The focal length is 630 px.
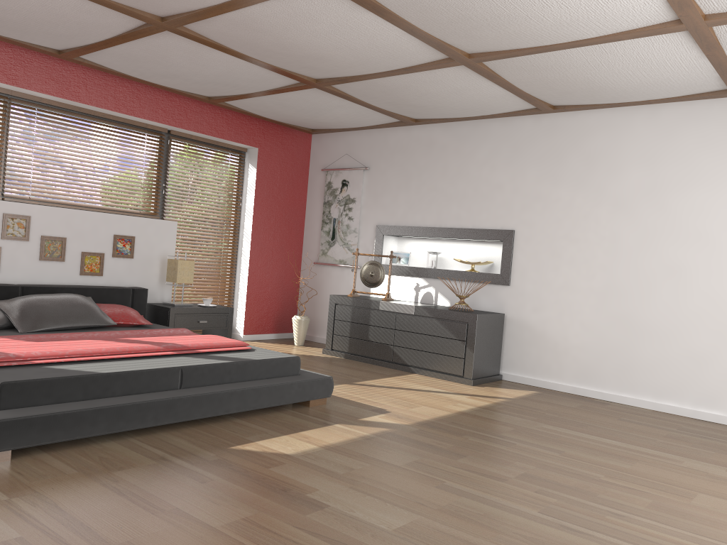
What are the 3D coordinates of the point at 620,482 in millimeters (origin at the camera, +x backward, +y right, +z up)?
(-3068, 1251, -1022)

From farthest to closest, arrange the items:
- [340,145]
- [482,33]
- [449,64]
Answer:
[340,145], [449,64], [482,33]

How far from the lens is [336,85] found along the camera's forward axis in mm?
5152

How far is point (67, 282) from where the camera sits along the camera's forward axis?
17.2 feet

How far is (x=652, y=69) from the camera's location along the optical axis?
3.99 meters

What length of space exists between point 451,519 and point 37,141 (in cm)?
468

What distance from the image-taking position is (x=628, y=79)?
13.7 ft

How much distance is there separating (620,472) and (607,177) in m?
2.80

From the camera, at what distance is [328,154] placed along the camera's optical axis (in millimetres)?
7260

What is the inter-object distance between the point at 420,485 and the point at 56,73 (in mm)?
4447

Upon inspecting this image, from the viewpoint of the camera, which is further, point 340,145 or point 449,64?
point 340,145

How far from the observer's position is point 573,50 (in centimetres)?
384

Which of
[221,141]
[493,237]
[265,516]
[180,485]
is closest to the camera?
[265,516]

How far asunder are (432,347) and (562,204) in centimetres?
169

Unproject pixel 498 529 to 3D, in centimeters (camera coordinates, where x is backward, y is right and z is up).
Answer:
(-238, 51, -97)

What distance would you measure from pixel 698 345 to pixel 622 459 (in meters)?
1.76

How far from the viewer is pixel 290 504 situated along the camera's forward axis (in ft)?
8.02

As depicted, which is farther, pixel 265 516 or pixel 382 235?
pixel 382 235

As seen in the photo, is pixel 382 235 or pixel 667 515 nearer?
pixel 667 515

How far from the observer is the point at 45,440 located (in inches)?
108

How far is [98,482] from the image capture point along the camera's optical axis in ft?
8.21

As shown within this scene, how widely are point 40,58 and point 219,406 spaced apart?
342 cm

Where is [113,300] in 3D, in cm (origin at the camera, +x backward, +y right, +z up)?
(-537, -213, -24)
